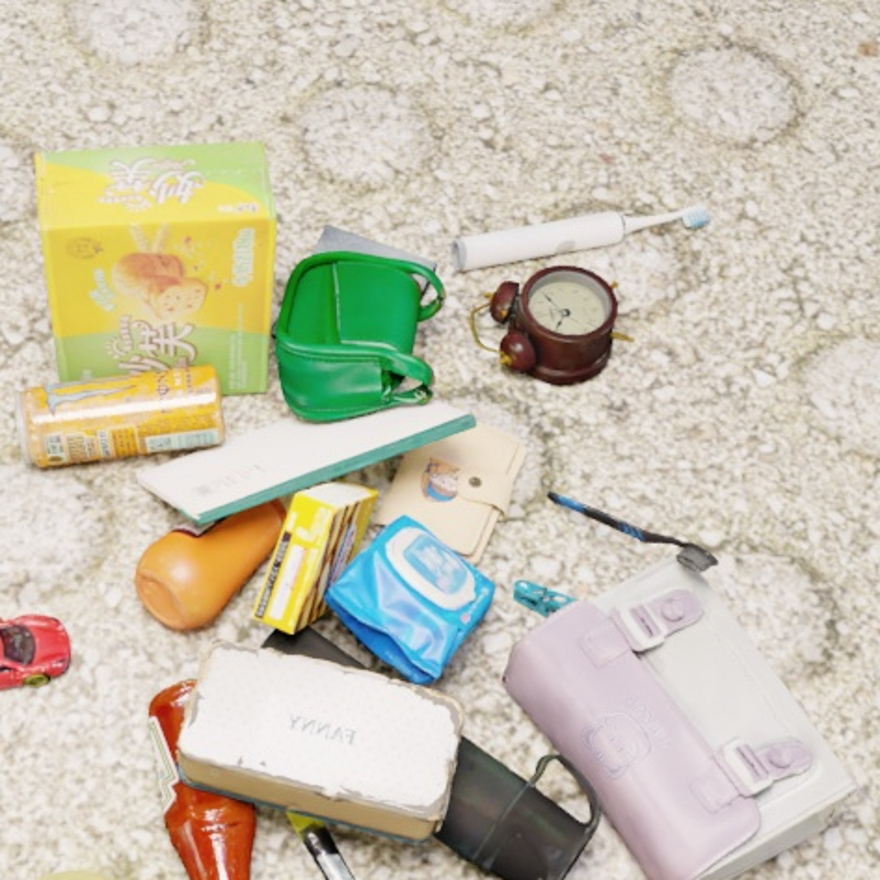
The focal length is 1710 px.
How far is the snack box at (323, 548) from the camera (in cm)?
113.0
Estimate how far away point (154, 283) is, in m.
1.171
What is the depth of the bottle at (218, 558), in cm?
119.1
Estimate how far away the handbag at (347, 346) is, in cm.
124.2
